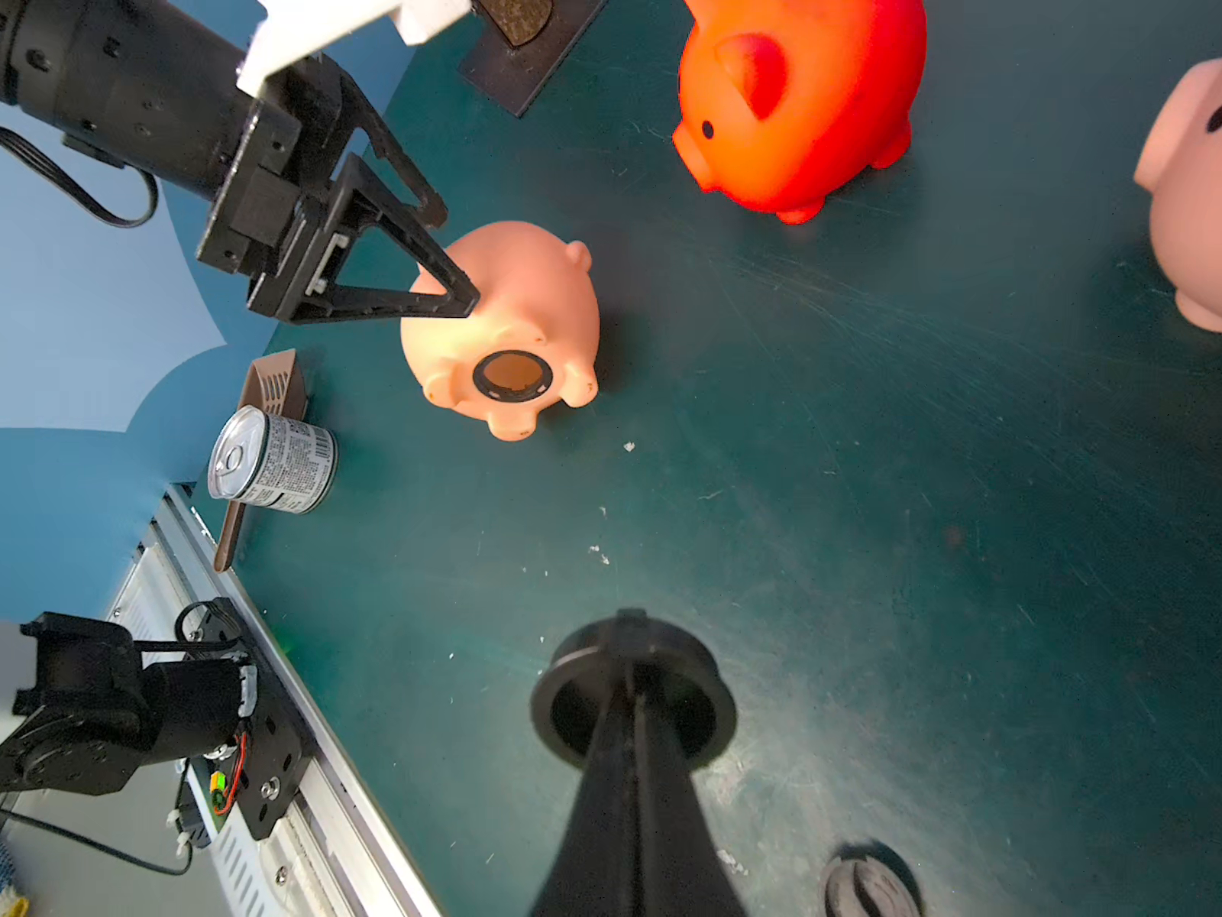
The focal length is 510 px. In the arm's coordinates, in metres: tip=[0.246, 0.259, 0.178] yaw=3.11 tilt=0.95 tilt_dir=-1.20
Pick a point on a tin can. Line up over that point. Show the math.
Tin can: at (273, 460)
Going straight down, the gripper lands at: (800, 690)
Gap right in the image: about -0.384 m
Gap up in the image: about 0.146 m
Image right, in the arm's axes = (cos(yaw), sin(yaw)) = (cos(3.11), sin(3.11)) = (-1.000, 0.032)
Image up, in the arm's axes = (-sin(yaw), cos(yaw)) = (-0.032, -1.000)
Move = gap right * image right + gap up * image up = -0.384 * (-1.000, 0.032) + 0.146 * (-0.032, -1.000) = (0.379, -0.158) m
Goal = tip + move = (0.246, 0.259) + (0.379, -0.158) = (0.625, 0.101) m
Distance to move = sqrt(0.379^2 + (-0.158)^2) = 0.411 m
Lined up to begin with (within 0.02 m)? 0.411 >= 0.02, so no
